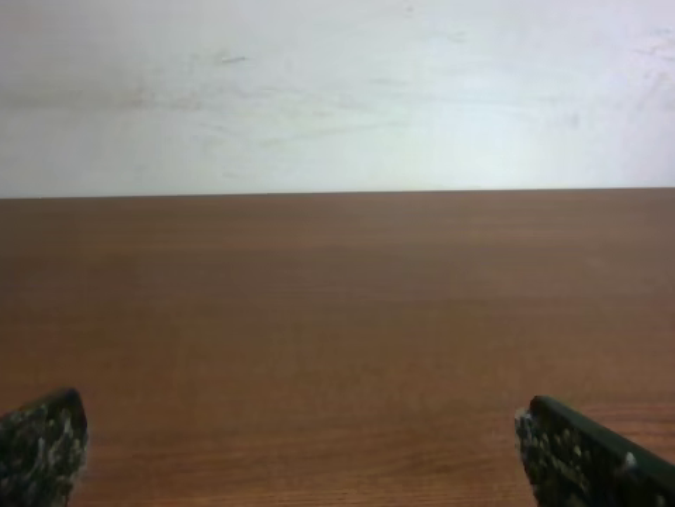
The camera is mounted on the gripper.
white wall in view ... yes
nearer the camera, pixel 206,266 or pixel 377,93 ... pixel 206,266
